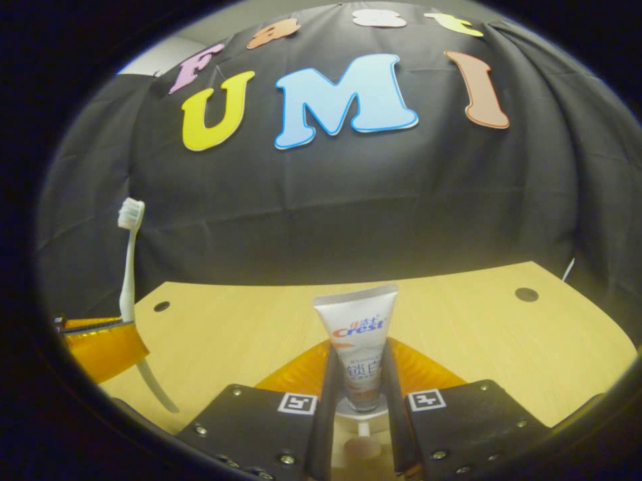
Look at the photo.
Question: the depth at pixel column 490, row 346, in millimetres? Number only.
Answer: 183

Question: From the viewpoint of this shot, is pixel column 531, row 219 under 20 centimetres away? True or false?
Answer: false

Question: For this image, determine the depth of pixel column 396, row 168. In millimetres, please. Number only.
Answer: 431

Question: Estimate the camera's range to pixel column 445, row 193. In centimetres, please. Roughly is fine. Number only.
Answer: 42

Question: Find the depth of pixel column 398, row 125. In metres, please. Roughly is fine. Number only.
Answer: 0.40

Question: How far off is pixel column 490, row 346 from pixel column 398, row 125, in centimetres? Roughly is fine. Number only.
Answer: 51

